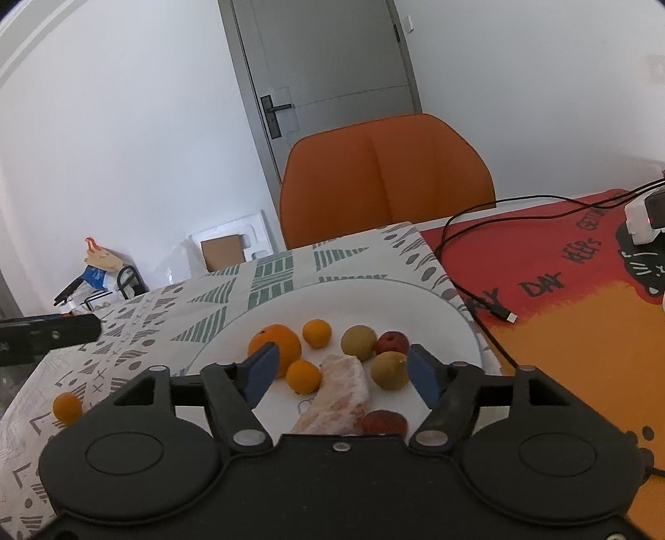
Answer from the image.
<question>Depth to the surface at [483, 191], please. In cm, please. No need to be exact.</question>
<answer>61 cm.</answer>
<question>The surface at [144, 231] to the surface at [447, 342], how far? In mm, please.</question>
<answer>1897 mm.</answer>
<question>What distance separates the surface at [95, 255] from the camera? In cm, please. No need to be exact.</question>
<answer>148 cm.</answer>
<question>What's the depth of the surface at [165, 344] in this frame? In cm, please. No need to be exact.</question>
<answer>31 cm.</answer>
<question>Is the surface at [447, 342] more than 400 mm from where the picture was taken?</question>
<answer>No.</answer>
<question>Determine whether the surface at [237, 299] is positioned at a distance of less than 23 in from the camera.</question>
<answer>Yes.</answer>
